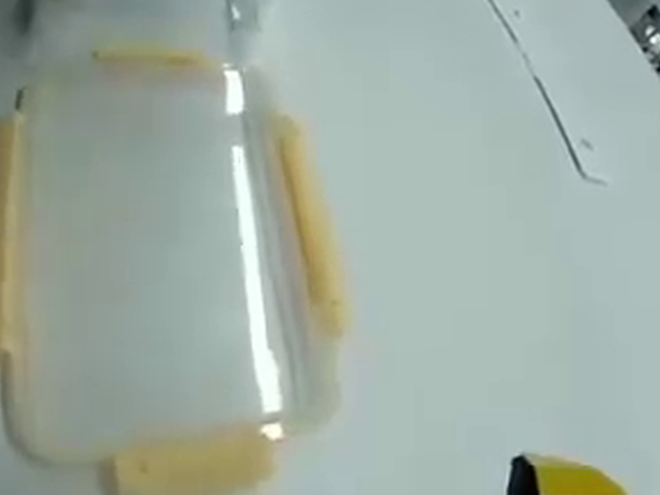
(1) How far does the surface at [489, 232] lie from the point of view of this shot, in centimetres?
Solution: Its depth is about 30.6 centimetres.
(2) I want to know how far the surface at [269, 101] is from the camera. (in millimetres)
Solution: 268 millimetres.
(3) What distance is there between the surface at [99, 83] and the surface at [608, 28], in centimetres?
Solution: Estimated: 93.3 centimetres.
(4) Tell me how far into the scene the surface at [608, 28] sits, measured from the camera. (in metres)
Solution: Depth: 0.764 metres.
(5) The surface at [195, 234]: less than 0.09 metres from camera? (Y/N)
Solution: N
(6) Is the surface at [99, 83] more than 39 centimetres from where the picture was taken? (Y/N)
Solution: N
